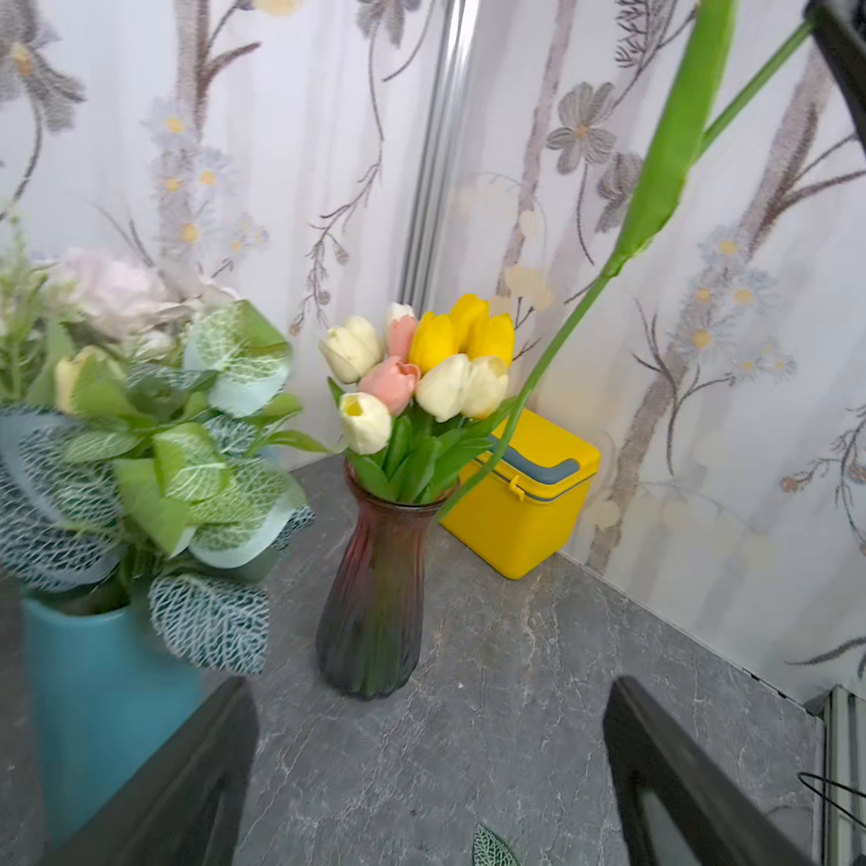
the teal vase depth estimate: 10 in
fingertip-to-teal vase lateral offset: Left by 6 in
